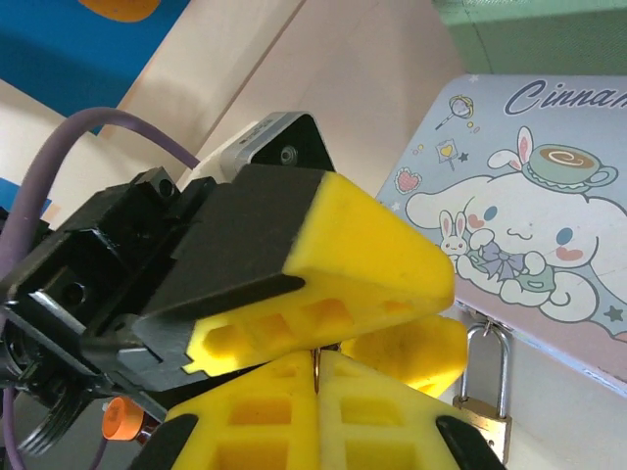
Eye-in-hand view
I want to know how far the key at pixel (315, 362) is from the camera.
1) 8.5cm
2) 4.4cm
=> 1)
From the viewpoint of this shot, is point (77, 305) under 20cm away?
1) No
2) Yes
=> 2)
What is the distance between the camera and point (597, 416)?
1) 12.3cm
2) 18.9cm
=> 2)
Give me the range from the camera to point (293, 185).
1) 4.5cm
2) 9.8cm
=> 2)
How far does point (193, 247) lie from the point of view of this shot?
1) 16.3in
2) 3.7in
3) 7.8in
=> 2)
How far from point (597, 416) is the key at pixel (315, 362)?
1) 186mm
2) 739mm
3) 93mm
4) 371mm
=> 1)
